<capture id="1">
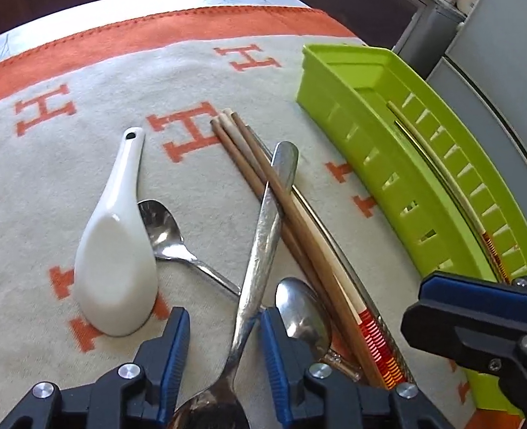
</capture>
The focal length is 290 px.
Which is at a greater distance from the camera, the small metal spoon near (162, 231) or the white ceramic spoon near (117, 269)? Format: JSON {"value": "small metal spoon"}
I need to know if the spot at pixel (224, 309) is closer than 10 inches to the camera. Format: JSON {"value": true}
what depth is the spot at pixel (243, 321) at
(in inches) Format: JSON {"value_in": 5.0}
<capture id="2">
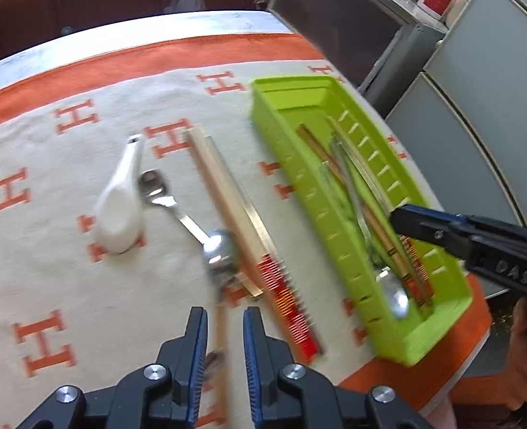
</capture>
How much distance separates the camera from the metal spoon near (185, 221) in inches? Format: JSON {"value_in": 9.4}
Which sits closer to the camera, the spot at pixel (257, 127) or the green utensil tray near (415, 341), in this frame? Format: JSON {"value": "green utensil tray near (415, 341)"}
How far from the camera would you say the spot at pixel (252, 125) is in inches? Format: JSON {"value_in": 12.2}
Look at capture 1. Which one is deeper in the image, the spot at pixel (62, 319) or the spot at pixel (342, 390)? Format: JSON {"value": "spot at pixel (62, 319)"}
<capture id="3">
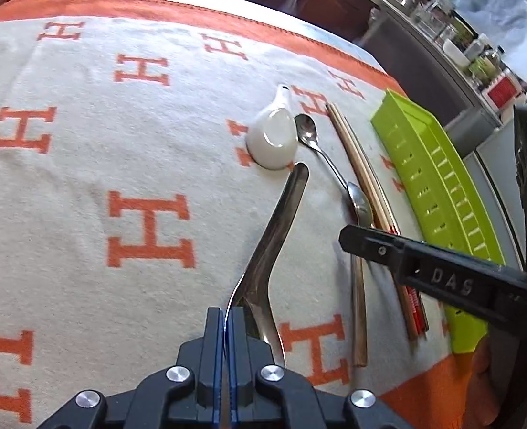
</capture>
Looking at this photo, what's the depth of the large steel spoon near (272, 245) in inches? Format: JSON {"value_in": 5.9}
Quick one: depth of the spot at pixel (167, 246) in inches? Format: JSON {"value_in": 5.9}
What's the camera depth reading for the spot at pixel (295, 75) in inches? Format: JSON {"value_in": 12.2}
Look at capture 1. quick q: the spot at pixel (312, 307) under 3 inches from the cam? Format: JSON {"value": false}
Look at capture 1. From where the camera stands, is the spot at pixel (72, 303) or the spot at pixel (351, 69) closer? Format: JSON {"value": "spot at pixel (72, 303)"}
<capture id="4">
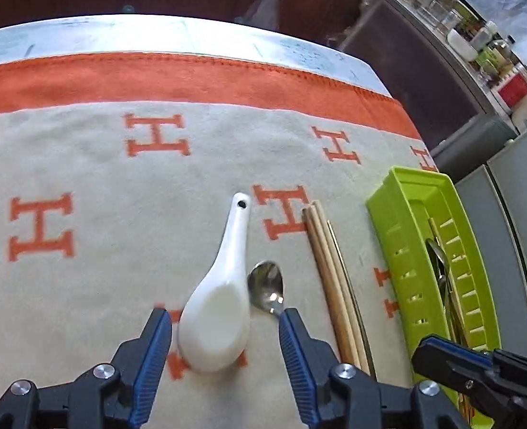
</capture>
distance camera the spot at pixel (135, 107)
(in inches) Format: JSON {"value_in": 8.3}
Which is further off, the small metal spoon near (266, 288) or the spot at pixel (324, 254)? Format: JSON {"value": "spot at pixel (324, 254)"}
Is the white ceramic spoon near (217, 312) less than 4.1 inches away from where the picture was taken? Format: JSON {"value": false}
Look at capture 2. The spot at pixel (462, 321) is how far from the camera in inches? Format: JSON {"value_in": 10.9}
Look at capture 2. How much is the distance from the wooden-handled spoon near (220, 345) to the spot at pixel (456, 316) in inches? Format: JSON {"value_in": 8.5}
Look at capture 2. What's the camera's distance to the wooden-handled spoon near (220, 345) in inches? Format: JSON {"value_in": 7.9}
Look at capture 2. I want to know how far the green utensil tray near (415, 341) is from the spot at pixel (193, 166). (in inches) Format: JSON {"value_in": 10.3}
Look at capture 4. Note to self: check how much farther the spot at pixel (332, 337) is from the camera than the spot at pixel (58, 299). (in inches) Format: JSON {"value_in": 2.4}
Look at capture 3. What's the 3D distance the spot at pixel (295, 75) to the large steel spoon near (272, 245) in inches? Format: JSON {"value_in": 9.4}
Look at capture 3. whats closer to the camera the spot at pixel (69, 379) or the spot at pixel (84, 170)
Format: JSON {"value": "spot at pixel (69, 379)"}
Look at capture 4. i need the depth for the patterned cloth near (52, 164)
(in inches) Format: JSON {"value_in": 6.4}
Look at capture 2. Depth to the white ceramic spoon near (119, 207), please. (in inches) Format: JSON {"value_in": 8.3}
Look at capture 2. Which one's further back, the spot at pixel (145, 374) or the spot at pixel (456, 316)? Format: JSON {"value": "spot at pixel (456, 316)"}
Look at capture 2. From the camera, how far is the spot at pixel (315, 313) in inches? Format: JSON {"value_in": 9.2}
